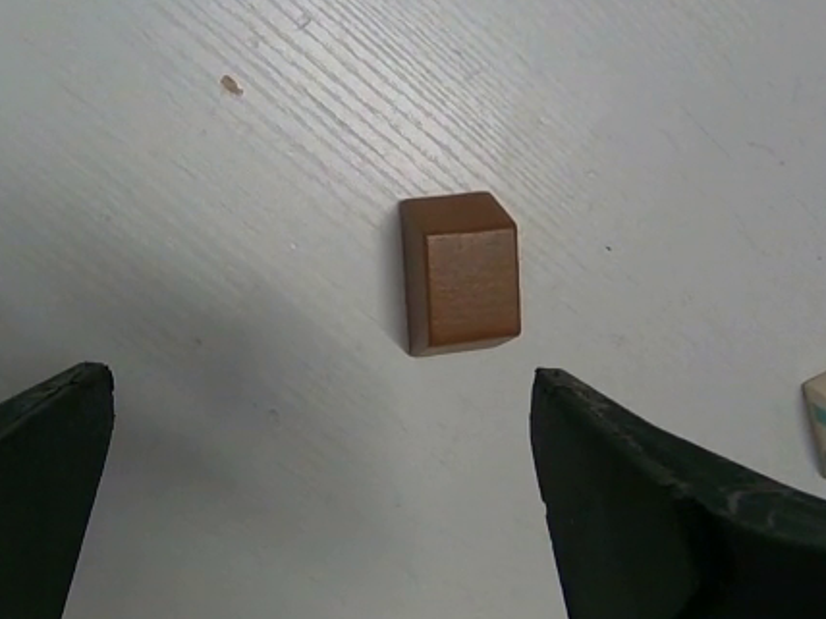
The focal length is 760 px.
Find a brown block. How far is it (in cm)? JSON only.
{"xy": [460, 238], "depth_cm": 22.6}
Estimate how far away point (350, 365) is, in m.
0.251
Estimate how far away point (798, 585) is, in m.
0.060
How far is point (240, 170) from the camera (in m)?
0.233
